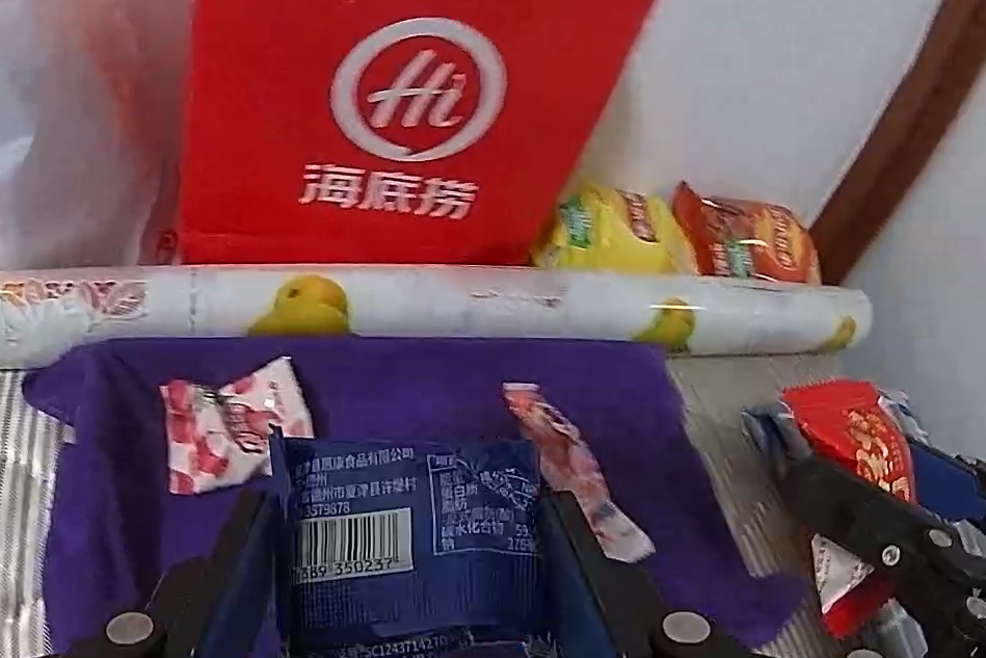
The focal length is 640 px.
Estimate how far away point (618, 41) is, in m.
0.295
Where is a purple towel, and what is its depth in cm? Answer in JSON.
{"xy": [118, 523], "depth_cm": 24.5}
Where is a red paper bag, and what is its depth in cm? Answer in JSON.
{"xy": [414, 26], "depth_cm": 26.9}
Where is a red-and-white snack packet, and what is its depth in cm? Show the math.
Position in the image: (217, 429)
Edge pixels: (167, 441), (307, 410)
Size in pixels = √((307 − 167)² + (441 − 410)²) = 143 px
True size ≈ 7.2 cm
Depth = focal length × true size / size in pixels = 640 × 7.2 / 143 = 32.2 cm
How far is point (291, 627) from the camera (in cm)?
10.2
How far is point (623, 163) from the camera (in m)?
0.527
